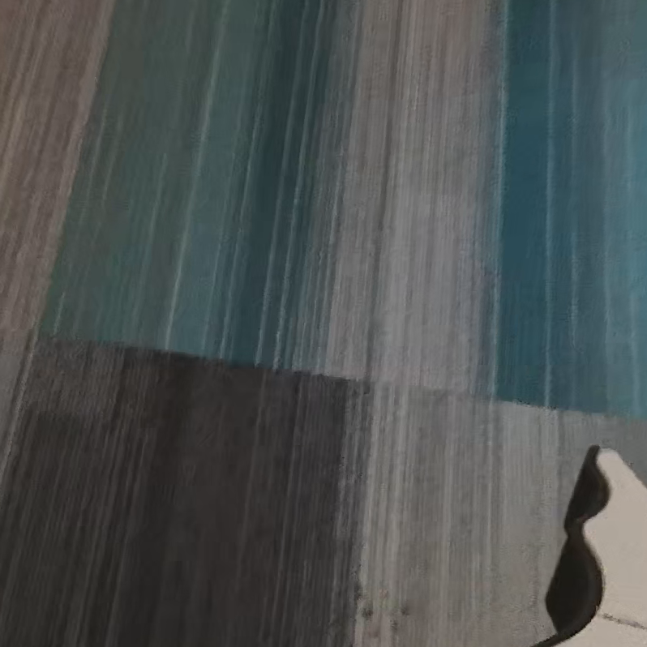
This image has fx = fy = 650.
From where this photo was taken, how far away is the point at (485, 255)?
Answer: About 41.0 inches.
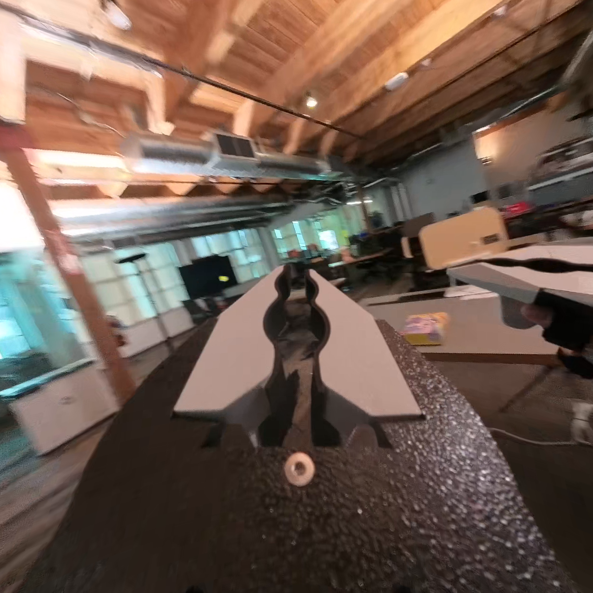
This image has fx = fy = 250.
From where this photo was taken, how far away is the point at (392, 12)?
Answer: About 92.4 inches.
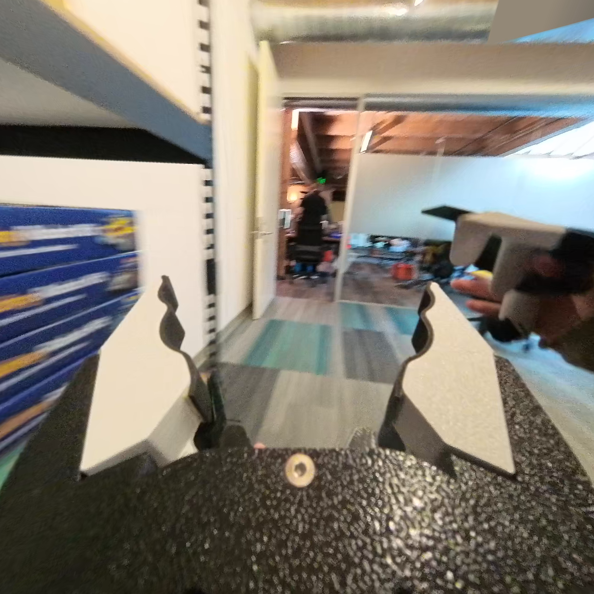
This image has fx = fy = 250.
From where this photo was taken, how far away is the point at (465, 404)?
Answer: About 2.6 inches.
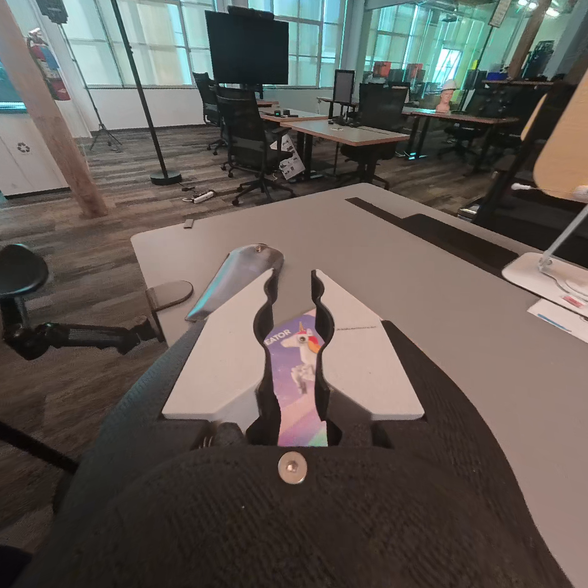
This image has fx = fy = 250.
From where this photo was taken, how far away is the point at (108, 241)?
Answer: About 82.4 inches.
